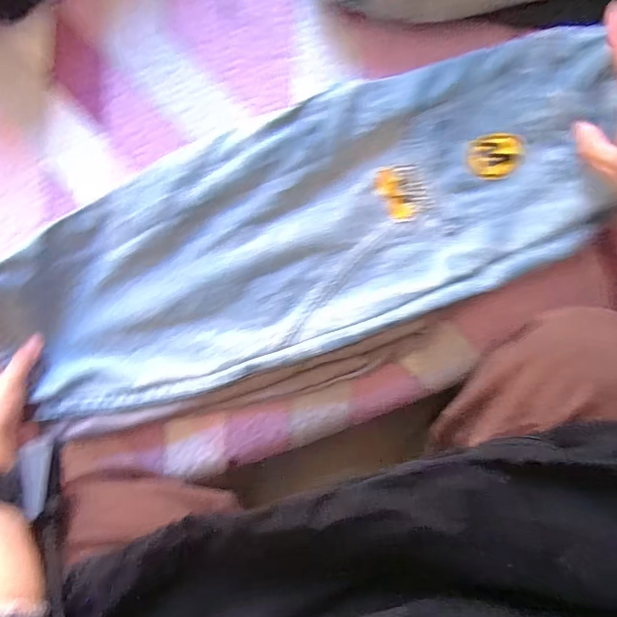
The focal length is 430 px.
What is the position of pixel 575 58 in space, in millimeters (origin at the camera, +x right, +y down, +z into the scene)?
(253, -236, 449)

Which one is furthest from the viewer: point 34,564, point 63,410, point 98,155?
point 98,155

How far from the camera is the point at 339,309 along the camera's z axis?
1.483ft

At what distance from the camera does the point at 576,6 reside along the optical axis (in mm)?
514

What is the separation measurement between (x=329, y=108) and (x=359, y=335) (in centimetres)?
23.3

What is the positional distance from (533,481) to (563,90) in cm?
37.5

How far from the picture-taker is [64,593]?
11.65 inches

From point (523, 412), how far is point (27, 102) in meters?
0.63

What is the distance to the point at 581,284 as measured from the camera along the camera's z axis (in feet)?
1.64

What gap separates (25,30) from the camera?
0.51 meters

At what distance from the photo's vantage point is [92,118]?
1.648 feet

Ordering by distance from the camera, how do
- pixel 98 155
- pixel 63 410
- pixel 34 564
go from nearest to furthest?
pixel 34 564, pixel 63 410, pixel 98 155

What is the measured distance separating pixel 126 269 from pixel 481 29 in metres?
0.49

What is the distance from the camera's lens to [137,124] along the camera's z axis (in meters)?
0.50

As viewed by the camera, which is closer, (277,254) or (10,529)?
(10,529)

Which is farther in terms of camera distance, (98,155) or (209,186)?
(98,155)

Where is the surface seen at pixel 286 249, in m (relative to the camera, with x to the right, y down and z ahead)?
(-0.025, -0.061, 0.460)

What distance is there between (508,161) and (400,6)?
0.694 ft

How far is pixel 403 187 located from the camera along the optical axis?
47.3 cm

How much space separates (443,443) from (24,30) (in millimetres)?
669

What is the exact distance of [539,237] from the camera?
0.45 meters

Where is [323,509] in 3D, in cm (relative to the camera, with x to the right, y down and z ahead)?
(1.1, 15.0, 30.7)

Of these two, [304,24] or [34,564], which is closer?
[34,564]
